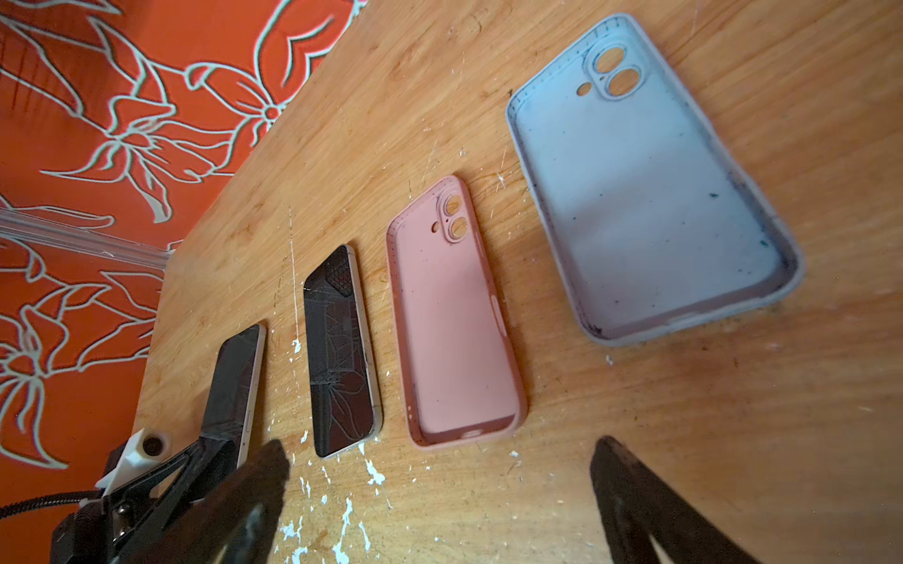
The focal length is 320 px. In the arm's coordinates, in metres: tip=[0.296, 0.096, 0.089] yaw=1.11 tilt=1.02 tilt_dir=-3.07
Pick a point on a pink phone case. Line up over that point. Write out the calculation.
Pink phone case: pixel (465, 400)
Spot straight below the gripper: (539, 432)
Offset right in the picture ≈ -0.039 m
Offset up in the picture ≈ 0.013 m
Picture right, in the arm's axes = (cos(yaw), sin(yaw)) = (cos(1.11), sin(1.11)) = (0.445, 0.896)
Picture up, in the arm's axes = (-sin(yaw), cos(yaw)) = (-0.896, 0.445)
Move = offset right × picture right + offset up × picture up = -0.039 × (0.445, 0.896) + 0.013 × (-0.896, 0.445) = (-0.029, -0.029) m
New position = tip + move = (0.296, 0.096) + (-0.029, -0.029) = (0.267, 0.067) m
Distance to move = √((-0.029)² + (-0.029)²) = 0.041 m
Lined up already (within 0.02 m)? 0.041 ≥ 0.02, so no
